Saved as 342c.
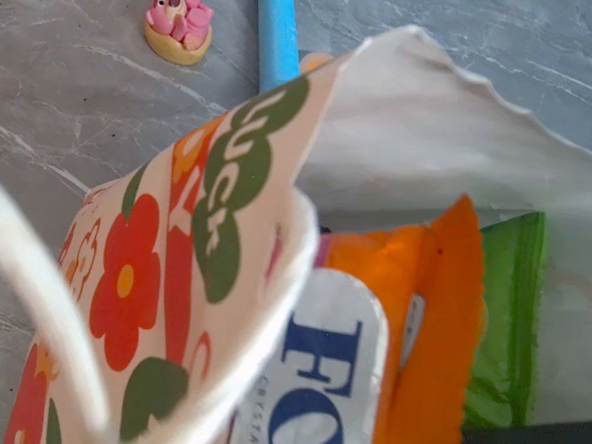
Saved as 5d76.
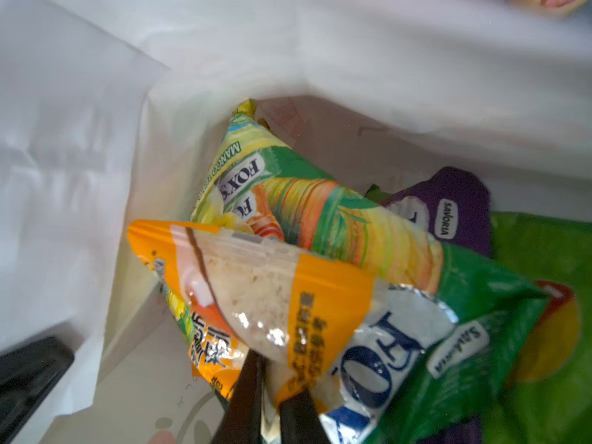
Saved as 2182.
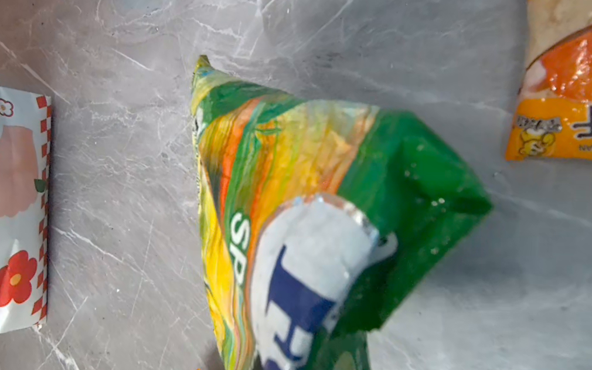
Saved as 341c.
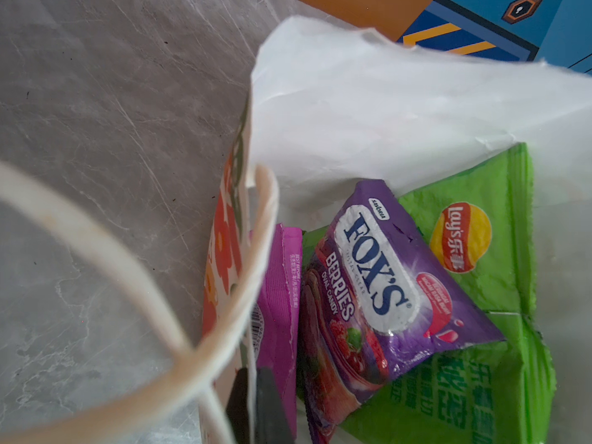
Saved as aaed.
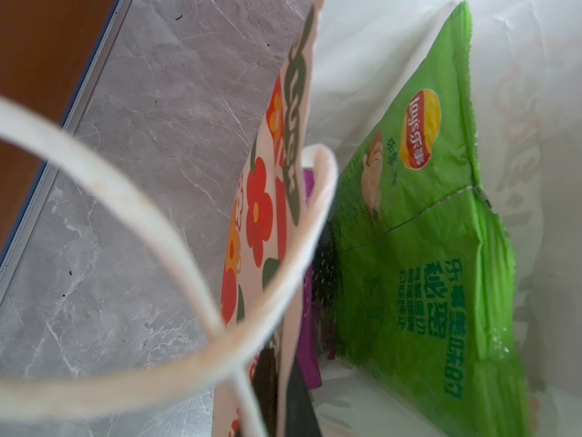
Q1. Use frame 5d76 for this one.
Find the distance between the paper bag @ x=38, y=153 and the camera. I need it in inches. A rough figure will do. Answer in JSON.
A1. {"estimate_in": 2}

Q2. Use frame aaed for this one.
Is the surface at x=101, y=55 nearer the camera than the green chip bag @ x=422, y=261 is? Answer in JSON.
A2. {"estimate": false}

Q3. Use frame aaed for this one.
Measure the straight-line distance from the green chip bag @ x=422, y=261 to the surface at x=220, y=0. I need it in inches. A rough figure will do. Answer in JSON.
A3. {"estimate_in": 17}

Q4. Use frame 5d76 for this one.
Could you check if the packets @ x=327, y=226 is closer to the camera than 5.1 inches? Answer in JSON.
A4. {"estimate": true}

